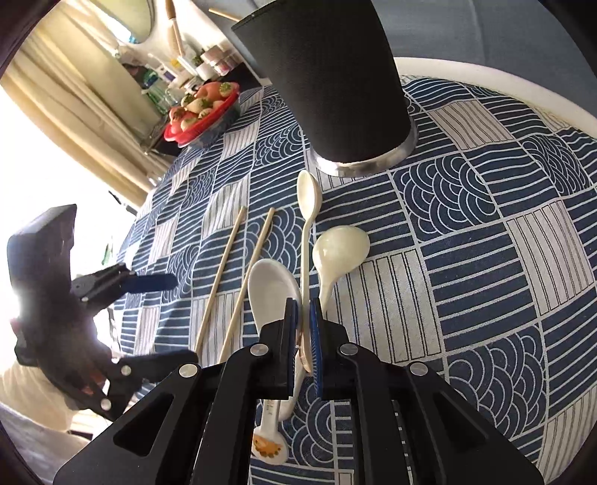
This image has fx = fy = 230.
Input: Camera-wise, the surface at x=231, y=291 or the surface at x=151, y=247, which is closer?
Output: The surface at x=231, y=291
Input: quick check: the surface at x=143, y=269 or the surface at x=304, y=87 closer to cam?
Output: The surface at x=304, y=87
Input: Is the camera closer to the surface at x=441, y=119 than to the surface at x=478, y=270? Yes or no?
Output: No
